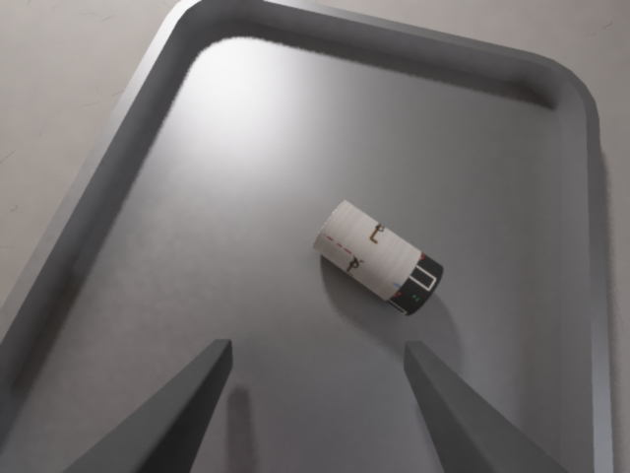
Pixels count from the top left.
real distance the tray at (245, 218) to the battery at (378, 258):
0.069 m.
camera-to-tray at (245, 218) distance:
0.144 m.
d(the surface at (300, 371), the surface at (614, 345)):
0.147 m.
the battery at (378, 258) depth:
0.114 m.
